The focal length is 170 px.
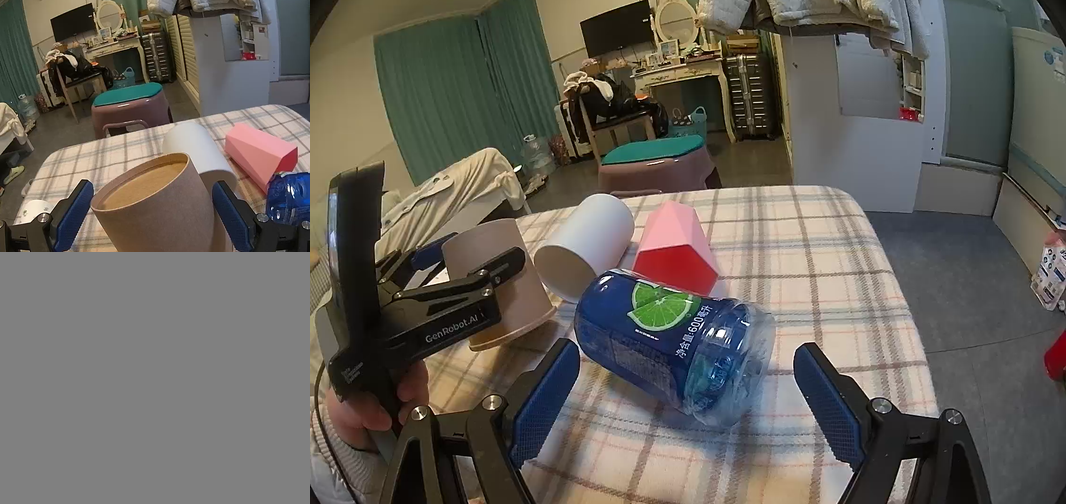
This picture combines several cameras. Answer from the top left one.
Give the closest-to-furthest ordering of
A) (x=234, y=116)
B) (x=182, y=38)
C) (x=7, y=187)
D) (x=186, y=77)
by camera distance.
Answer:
(x=234, y=116) → (x=7, y=187) → (x=182, y=38) → (x=186, y=77)

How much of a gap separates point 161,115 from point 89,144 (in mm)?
397

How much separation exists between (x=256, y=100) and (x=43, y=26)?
10.385ft

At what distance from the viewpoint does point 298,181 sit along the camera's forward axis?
0.11 m

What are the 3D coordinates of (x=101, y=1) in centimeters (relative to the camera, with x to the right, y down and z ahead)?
(-75.8, -181.0, 197.5)

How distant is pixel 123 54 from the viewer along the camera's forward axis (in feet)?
7.47

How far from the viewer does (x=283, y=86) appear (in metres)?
1.18

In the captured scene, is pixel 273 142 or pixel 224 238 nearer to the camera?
pixel 224 238

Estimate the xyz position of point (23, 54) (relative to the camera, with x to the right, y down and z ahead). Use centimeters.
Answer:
(-238.8, -136.5, 231.6)

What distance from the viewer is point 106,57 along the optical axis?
90.06 inches

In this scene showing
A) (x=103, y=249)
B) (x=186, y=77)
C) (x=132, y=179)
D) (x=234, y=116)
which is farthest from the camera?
(x=186, y=77)

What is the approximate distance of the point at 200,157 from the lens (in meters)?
0.16

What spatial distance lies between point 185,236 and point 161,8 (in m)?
0.88

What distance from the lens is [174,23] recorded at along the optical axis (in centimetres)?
165.1

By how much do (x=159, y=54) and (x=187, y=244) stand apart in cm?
224.6

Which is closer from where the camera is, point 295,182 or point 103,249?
point 295,182

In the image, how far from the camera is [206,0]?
70.2 cm

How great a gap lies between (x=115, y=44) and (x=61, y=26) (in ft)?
3.59

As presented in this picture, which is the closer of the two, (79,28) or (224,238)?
(224,238)

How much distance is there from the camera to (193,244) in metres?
0.08

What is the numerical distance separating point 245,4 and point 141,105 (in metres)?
0.78

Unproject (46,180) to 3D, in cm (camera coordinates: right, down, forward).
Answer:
(-20.7, 10.0, 27.5)

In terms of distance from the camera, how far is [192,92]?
5.274 ft
